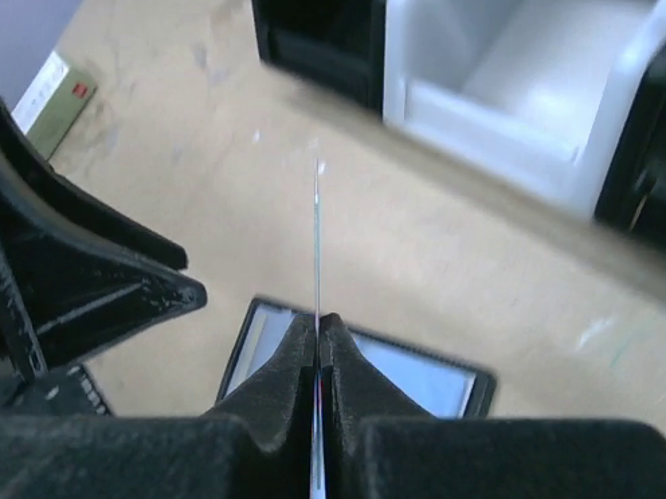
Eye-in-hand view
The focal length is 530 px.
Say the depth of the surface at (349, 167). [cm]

33.2cm

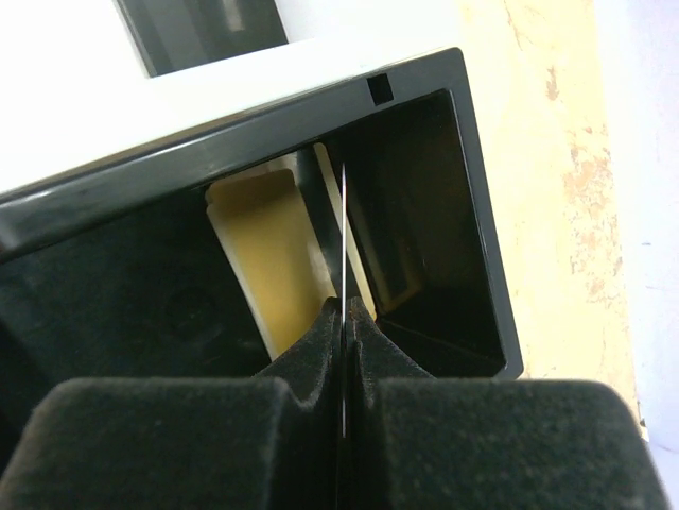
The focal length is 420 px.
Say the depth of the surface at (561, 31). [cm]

28.2cm

